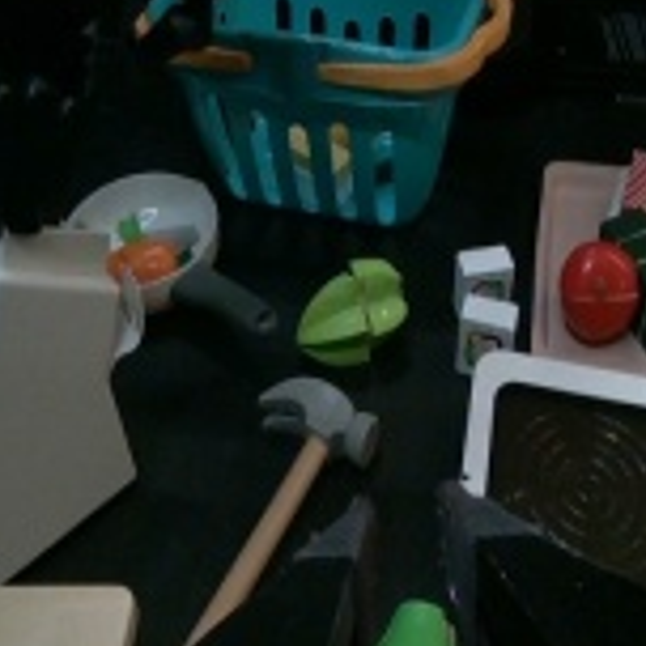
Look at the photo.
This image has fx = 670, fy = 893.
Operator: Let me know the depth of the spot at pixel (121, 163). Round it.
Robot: about 66 cm
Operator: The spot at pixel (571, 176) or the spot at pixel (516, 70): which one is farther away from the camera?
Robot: the spot at pixel (516, 70)
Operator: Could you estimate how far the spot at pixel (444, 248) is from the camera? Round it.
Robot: about 54 cm
